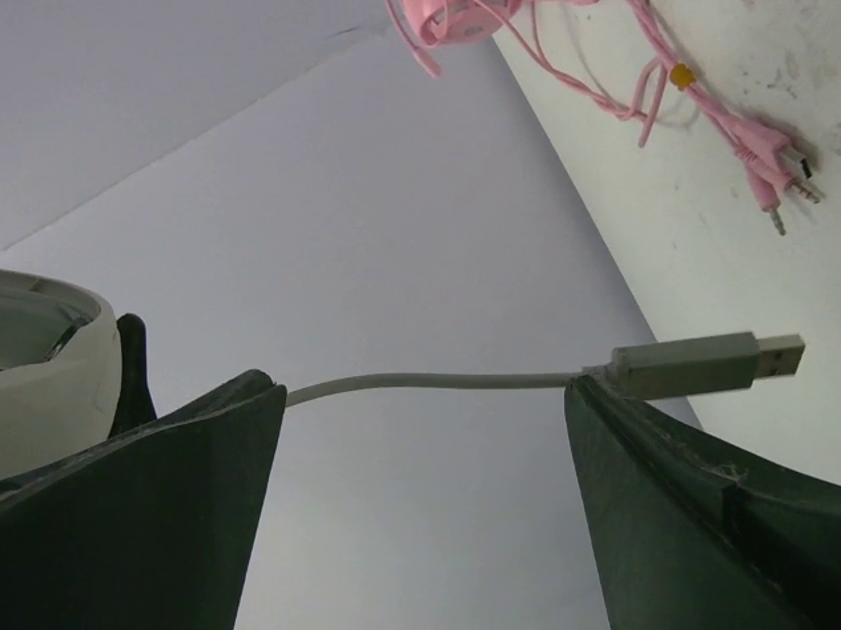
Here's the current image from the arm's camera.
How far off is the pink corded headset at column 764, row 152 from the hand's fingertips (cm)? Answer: The fingertips are 19.1 centimeters from the pink corded headset at column 764, row 152.
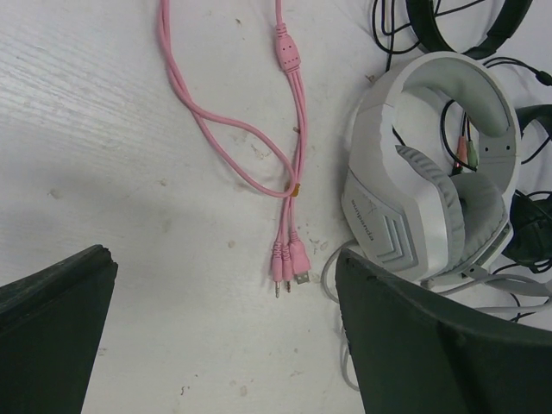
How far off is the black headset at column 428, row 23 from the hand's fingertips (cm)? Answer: The fingertips are 31.5 centimeters from the black headset at column 428, row 23.
